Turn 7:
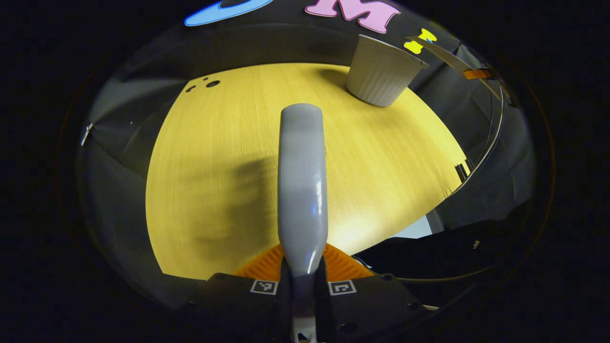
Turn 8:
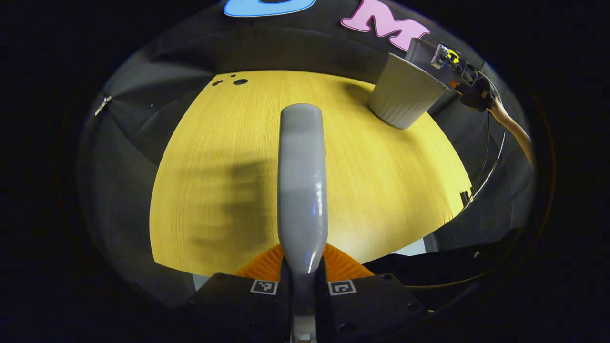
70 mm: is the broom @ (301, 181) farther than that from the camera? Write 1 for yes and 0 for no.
1
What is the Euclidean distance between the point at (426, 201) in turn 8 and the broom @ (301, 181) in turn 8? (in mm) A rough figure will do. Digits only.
393
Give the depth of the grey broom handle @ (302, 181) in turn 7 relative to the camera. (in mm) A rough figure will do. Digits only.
110
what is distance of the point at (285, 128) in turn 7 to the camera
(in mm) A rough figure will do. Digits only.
123
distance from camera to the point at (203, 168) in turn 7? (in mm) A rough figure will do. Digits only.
245
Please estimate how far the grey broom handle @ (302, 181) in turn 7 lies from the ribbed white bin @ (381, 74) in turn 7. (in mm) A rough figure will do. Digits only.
419
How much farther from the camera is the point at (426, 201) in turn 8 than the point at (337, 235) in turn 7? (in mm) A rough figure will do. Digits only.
77
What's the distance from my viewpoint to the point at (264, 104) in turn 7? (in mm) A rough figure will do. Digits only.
338
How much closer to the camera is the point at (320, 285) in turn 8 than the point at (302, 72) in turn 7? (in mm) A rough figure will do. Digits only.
376
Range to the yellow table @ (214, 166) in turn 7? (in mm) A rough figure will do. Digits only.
251
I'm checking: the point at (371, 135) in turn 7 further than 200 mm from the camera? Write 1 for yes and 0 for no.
1
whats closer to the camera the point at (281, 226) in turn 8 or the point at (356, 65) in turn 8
point at (281, 226) in turn 8
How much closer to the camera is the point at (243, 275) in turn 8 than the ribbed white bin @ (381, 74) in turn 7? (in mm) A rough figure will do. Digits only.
217
